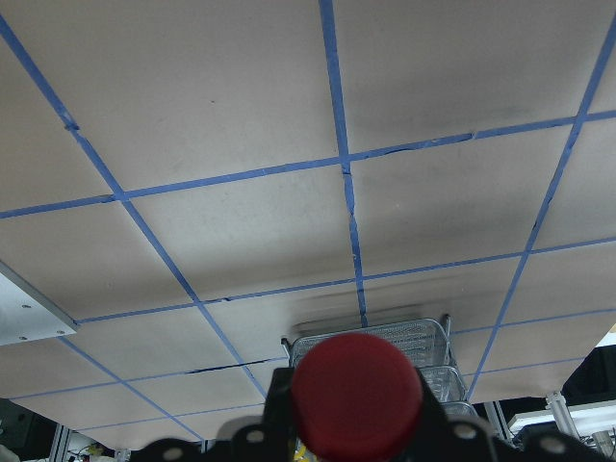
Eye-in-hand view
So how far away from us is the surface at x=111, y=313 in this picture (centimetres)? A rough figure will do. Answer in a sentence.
Seen from the camera, the surface at x=111, y=313 lies at a depth of 66 cm.

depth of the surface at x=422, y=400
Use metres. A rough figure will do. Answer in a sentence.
In this image, the depth of the surface at x=422, y=400 is roughly 0.13 m.

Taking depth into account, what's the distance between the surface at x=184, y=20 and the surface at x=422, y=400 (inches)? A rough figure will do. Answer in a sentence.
In the real scene, the surface at x=184, y=20 and the surface at x=422, y=400 are separated by 13 in, point to point.

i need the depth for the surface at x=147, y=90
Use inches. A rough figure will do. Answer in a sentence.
Seen from the camera, the surface at x=147, y=90 lies at a depth of 15 in.

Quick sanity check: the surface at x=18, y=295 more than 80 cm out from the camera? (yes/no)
no

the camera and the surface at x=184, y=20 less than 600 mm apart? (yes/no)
yes

